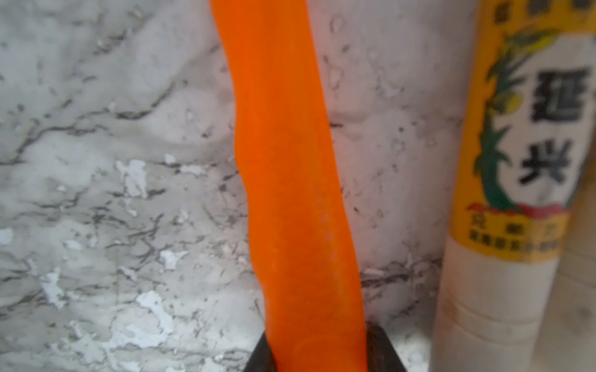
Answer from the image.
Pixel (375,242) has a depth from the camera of 8.1 cm.
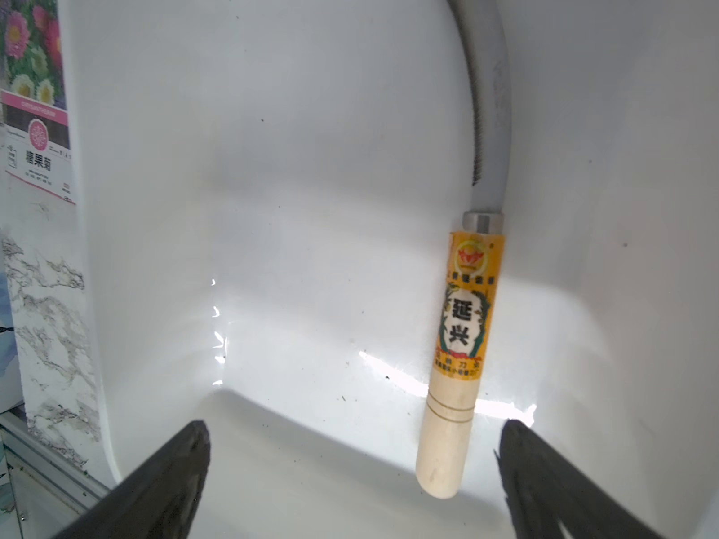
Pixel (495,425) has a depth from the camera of 16.3 cm.
